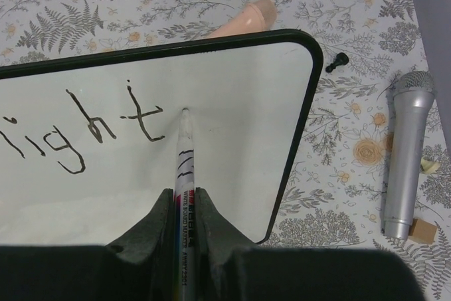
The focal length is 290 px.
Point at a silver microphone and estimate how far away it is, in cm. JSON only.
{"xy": [414, 90], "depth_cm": 38.8}
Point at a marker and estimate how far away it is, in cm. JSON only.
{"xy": [188, 181], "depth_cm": 14.0}
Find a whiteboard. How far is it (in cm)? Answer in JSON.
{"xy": [20, 177], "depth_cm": 23.4}
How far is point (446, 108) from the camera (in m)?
0.426
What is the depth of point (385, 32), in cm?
45.4
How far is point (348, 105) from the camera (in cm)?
43.3
